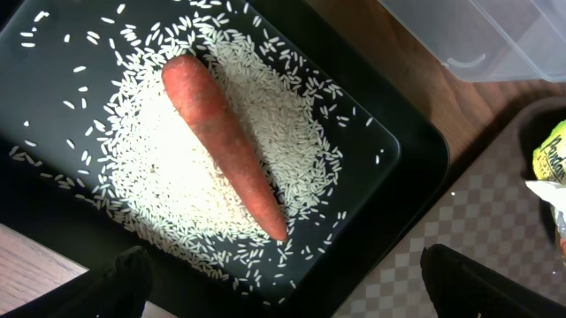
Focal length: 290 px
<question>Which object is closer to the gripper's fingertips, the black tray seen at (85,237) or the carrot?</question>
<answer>carrot</answer>
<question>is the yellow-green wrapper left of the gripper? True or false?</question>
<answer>False</answer>
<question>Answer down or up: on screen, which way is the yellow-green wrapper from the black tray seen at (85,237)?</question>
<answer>up</answer>
